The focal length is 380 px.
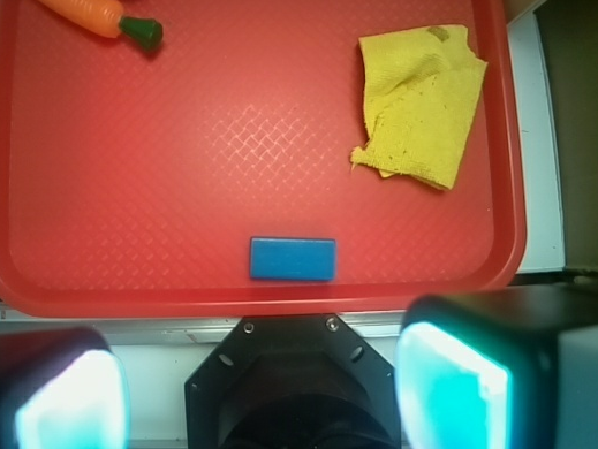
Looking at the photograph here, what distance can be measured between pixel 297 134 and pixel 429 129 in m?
0.100

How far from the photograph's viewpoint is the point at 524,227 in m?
0.303

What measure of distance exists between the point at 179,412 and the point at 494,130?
32.9 cm

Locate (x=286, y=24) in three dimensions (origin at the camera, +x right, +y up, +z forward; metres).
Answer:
(-0.009, 0.159, 0.295)

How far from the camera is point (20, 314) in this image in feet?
0.874

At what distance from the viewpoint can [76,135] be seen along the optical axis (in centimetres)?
27.2

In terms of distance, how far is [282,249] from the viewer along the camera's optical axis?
0.279 m

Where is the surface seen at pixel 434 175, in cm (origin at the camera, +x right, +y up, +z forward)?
(10.3, 3.7, 29.4)

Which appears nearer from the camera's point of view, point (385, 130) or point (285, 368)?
point (285, 368)

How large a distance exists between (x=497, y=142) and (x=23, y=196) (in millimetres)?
372

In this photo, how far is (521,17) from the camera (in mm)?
304

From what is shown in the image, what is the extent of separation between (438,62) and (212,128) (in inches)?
7.11

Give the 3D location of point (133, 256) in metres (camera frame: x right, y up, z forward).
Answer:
(-0.123, -0.024, 0.273)

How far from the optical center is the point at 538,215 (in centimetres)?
32.1

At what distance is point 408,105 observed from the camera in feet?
0.954

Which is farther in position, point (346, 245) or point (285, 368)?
point (346, 245)

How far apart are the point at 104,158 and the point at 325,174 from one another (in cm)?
16.9

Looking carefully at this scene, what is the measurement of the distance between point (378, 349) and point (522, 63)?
27.0 cm

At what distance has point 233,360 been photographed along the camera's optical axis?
267 mm

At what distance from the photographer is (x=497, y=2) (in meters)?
0.310
